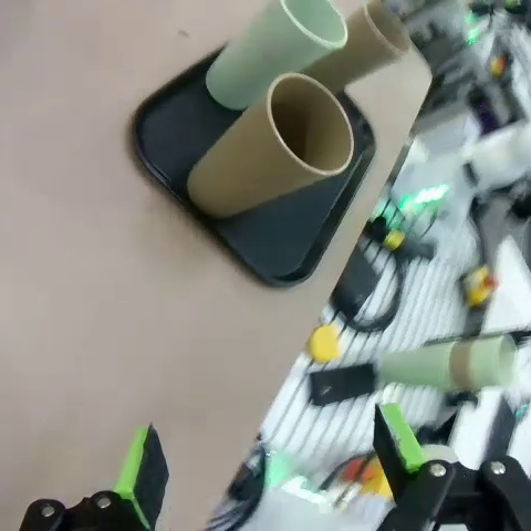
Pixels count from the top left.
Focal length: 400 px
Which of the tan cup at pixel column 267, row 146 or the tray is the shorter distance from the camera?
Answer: tan cup
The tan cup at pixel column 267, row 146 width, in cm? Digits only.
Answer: 7.3
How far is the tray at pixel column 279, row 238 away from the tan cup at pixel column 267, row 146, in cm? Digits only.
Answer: 17.2
